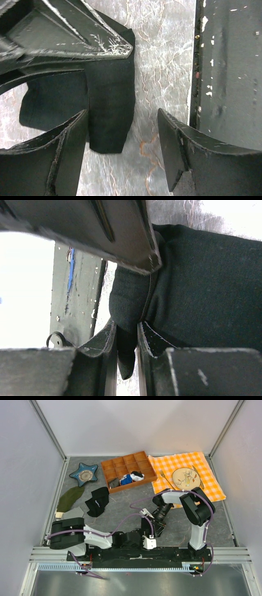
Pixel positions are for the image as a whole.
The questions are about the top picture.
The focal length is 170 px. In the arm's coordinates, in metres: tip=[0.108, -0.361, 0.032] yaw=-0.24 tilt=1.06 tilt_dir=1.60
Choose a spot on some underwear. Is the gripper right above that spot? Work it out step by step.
Underwear: at (110, 113)
Going straight down, the gripper lands at: (125, 113)
Error right in the image ≈ -0.010 m
Error up in the image ≈ 0.000 m
Image right, in the arm's axes = (cos(yaw), sin(yaw)) = (cos(-0.24), sin(-0.24)) = (0.971, -0.238)
Image up, in the arm's axes = (-sin(yaw), cos(yaw)) = (0.238, 0.971)
Move = error right × image right + error up × image up = -0.010 × (0.971, -0.238) + 0.000 × (0.238, 0.971) = (-0.010, 0.002) m
New position = tip + move = (0.108, -0.361) + (-0.010, 0.002) = (0.098, -0.359) m
Length of the move = √((-0.010)² + 0.002²) = 0.010 m
Lined up (within 0.02 m)? 0.010 < 0.02, so yes
